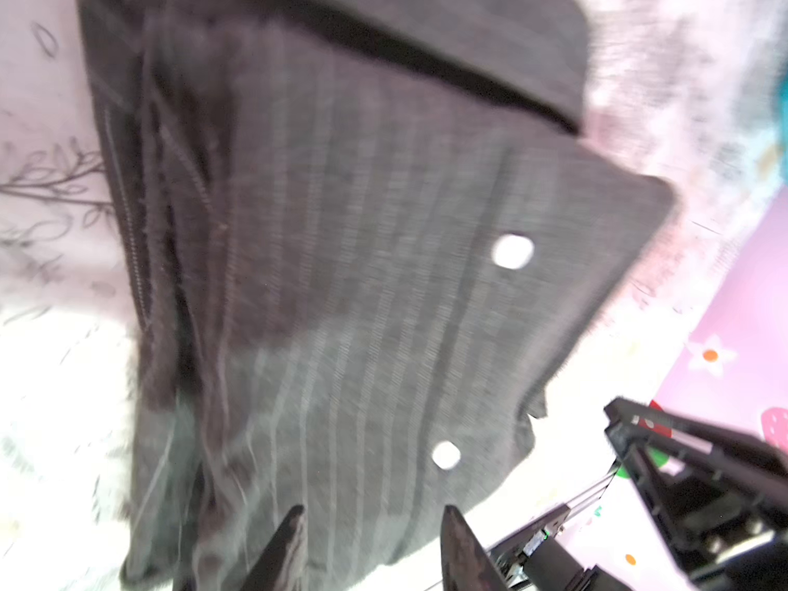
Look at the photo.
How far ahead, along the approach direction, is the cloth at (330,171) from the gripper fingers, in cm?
Measured along the approach axis, the fingertips are short of the cloth at (330,171) by 3.9 centimetres.
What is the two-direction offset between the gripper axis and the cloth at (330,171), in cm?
The in-plane displacement from the gripper axis to the cloth at (330,171) amounts to 1.1 centimetres to the left and 8.0 centimetres up.
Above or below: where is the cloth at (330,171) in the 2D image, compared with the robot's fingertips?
The cloth at (330,171) appears above the robot's fingertips in the 2D image.
